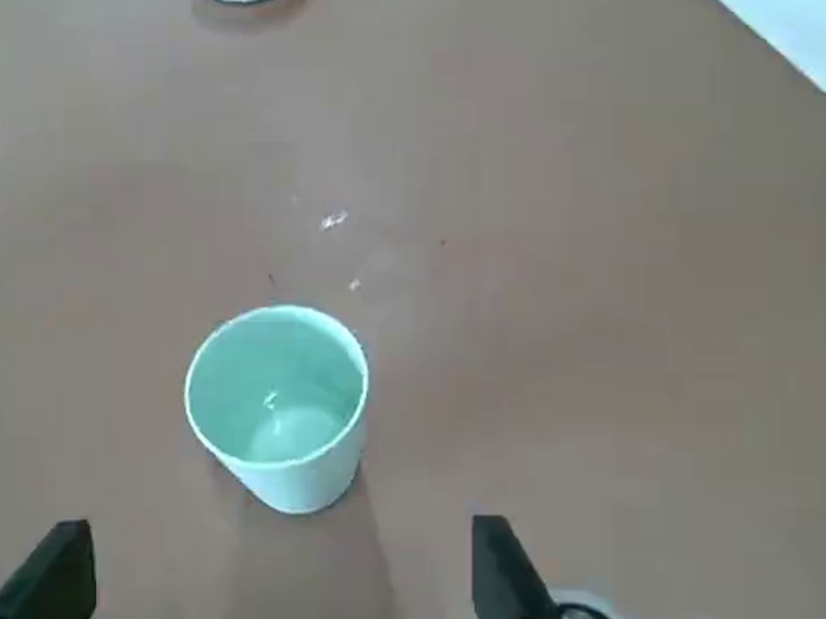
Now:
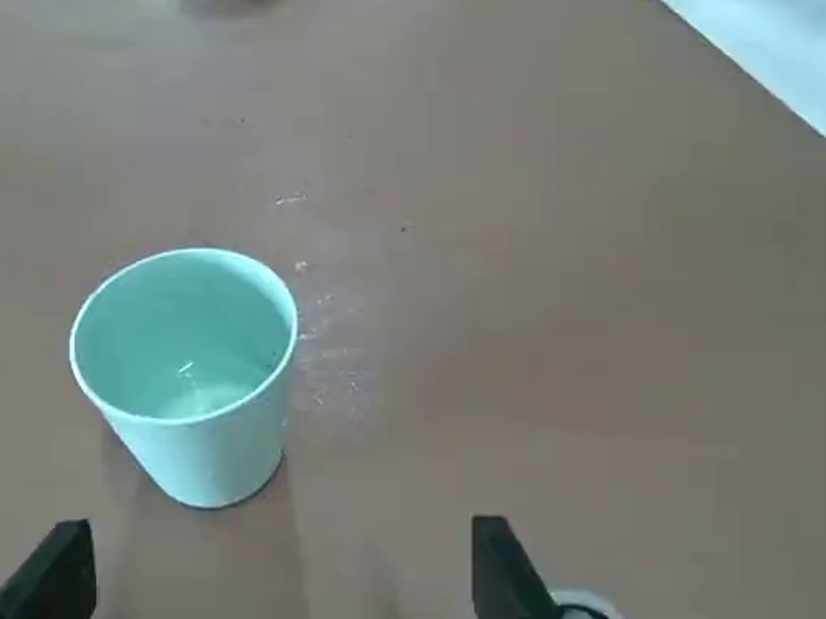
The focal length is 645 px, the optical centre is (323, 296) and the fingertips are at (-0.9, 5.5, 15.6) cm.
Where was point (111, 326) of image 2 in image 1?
[215, 377]
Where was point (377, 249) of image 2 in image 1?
[414, 265]
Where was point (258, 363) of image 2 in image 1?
[331, 389]
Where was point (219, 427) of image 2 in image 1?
[314, 465]
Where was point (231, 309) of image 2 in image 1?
[307, 351]
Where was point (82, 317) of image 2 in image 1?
[191, 376]
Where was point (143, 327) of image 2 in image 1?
[237, 372]
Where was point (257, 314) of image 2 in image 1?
[330, 355]
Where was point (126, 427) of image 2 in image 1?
[240, 470]
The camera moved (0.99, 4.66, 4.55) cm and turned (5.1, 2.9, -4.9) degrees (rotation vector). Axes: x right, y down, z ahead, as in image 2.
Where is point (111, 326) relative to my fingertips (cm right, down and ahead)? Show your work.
Same point in image 1: (215, 377)
Lens distortion: small
Corrected for the turn = (215, 377) rotated by (-5.1, -2.9, 4.9) degrees = (170, 426)
Disparity in y = 426 - 326 = 100 px
Pixels from centre = 426 - 296 = 130 px
Depth = (focal length * move down - pixels from centre * move ahead) / disparity = (645 * 4.66 - 130 * 4.55) / 100 = (3005.7 - 591.5) / 100 = 2414.2 / 100 = 24.1 cm
Right of the camera = (x - centre x) * depth / focal length = (111 - 323) * 24.1 / 645 = -7.9 cm
Down from the camera = (y - centre y) * depth / focal length = (326 - 296) * 24.1 / 645 = 1.1 cm
From the fingertips = (right, down, depth) - fingertips = (-7.9, 1.1, 24.1) - (-0.9, 5.5, 15.6) = (-7.0, -4.4, 8.5) cm
Between the fingers? no
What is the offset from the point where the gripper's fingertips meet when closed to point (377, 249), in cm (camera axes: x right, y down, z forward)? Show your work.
Same point in image 1: (414, 265)
Lens distortion: small
Corrected for the turn = (414, 265) rotated by (-5.1, -2.9, 4.9) degrees = (381, 329)
Disparity in y = 329 - 249 = 80 px
Pixels from centre = 329 - 296 = 33 px
Depth = (focal length * move down - pixels from centre * move ahead) / disparity = (645 * 4.66 - 33 * 4.55) / 80 = (3005.7 - 150.15) / 80 = 2855.55 / 80 = 35.7 cm
Right of the camera = (x - centre x) * depth / focal length = (377 - 323) * 35.7 / 645 = 3.0 cm
Down from the camera = (y - centre y) * depth / focal length = (249 - 296) * 35.7 / 645 = -2.6 cm
From the fingertips = (right, down, depth) - fingertips = (3.0, -2.6, 35.7) - (-0.9, 5.5, 15.6) = (3.9, -8.1, 20.1) cm
Between the fingers? no
